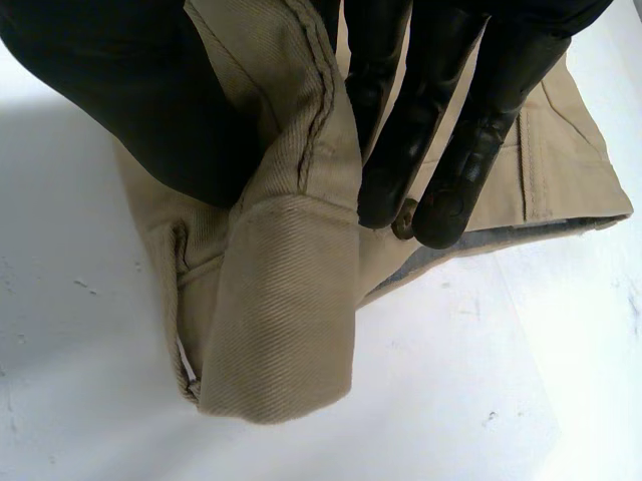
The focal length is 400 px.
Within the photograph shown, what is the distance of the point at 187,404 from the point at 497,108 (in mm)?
129

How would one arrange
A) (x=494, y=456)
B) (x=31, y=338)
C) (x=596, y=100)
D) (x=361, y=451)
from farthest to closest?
(x=596, y=100), (x=494, y=456), (x=361, y=451), (x=31, y=338)

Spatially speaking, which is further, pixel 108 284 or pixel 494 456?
pixel 494 456

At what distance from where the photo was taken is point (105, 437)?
0.370ft

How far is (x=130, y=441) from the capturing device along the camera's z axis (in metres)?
0.12

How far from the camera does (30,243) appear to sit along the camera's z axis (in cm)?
11.3

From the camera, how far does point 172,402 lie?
0.12m

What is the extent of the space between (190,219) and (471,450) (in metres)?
0.17

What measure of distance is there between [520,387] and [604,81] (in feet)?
1.16

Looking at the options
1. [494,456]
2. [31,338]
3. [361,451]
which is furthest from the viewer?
[494,456]

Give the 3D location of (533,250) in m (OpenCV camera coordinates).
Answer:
(0.141, 0.008, 0.256)

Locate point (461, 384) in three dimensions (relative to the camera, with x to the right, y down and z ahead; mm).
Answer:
(71, 73, 195)

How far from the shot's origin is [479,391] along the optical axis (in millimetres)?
200

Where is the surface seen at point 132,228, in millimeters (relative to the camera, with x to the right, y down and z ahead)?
(-60, -3, 128)

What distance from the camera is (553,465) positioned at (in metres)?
0.22

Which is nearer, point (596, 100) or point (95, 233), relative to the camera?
point (95, 233)

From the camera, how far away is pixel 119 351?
0.12 meters

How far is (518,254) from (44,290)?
9.58 inches

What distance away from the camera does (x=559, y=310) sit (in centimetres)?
25.8

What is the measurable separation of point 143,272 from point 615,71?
20.59 inches

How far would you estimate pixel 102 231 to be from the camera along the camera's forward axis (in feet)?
0.41

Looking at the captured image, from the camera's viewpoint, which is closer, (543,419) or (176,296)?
(176,296)
